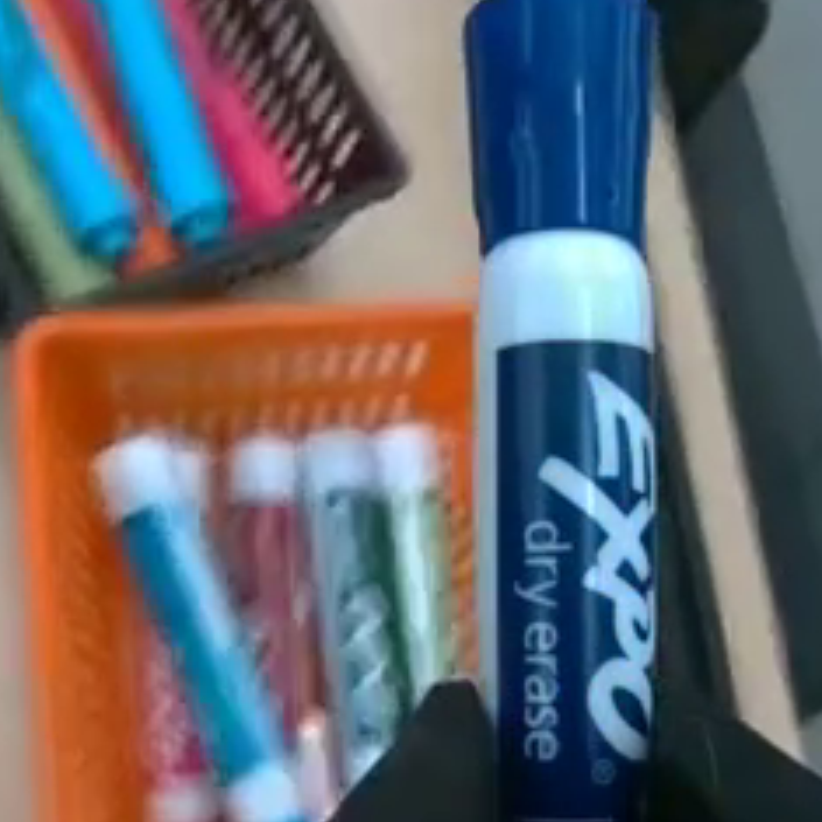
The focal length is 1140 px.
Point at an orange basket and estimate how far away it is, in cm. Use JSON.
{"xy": [229, 369], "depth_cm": 26.2}
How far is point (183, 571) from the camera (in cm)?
25.1
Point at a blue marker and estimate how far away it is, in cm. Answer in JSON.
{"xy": [89, 194], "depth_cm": 27.3}
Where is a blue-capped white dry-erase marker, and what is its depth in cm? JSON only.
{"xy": [138, 470], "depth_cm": 25.2}
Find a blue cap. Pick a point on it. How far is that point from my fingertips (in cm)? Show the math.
Where the fingertips would meet: pixel (564, 719), depth: about 10.9 cm
Blue cap: pixel (564, 26), depth: about 9.8 cm
Forward = object depth - fingertip depth = 9.8 - 10.9 = -1.1 cm
Right of the fingertips: about -0.1 cm
Down from the fingertips: about -6.2 cm
Total distance = sqrt(forward^2 + right^2 + down^2) = sqrt((-1.1)^2 + (-0.1)^2 + (-6.2)^2) = 6.3 cm
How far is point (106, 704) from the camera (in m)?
0.256
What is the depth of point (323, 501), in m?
0.281
